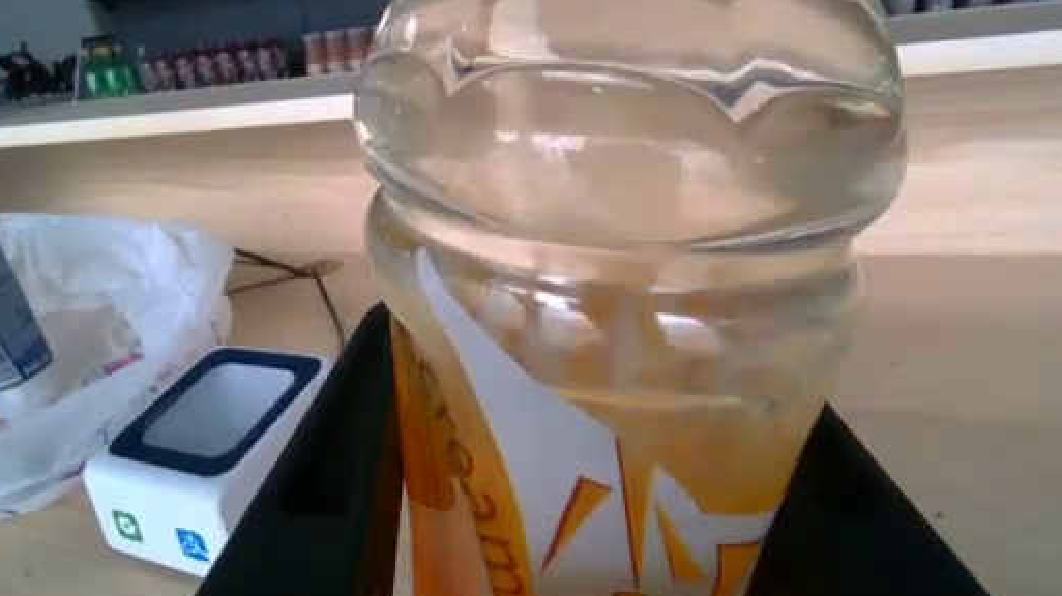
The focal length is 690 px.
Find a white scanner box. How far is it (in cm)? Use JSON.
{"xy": [174, 479], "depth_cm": 31.8}
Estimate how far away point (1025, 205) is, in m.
0.485
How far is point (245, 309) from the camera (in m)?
0.623
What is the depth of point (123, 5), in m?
2.068
